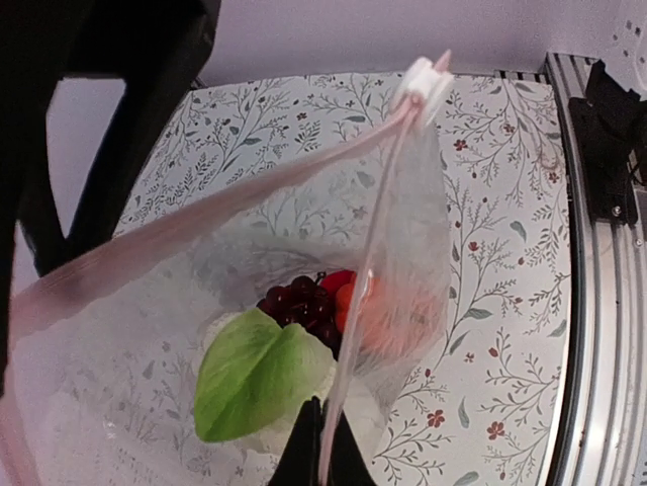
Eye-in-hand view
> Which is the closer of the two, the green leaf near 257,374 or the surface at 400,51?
the green leaf near 257,374
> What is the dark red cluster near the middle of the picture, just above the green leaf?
It looks like a bunch of dark red grapes.
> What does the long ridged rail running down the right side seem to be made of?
It seems to be made of silvery metal, probably aluminum.
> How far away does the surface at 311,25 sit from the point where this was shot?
around 20.5 inches
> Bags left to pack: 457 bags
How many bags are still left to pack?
457 bags
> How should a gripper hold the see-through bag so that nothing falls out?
Keep its opening facing up and grip the rim gently so the thin film doesn't tear.
